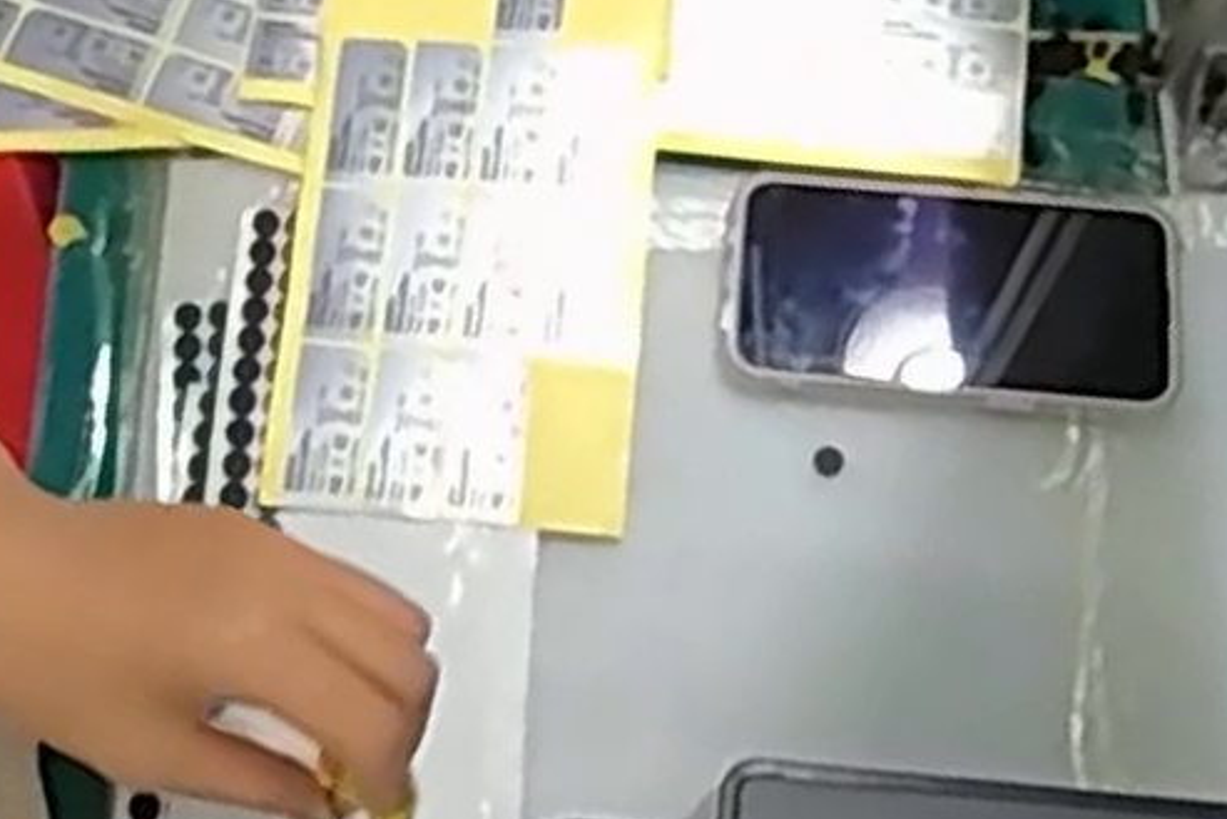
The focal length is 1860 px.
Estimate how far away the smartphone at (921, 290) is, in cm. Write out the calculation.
Opposite edges: (732, 279), (1172, 311)
Physical span across the line of sight ~ 15.0 cm
Span in pixels = sqrt((1172 - 732)**2 + (311 - 279)**2) = 441 px
Distance = focal length * physical span / span in pixels = 1860 * 15.0 / 441 = 63.3 cm
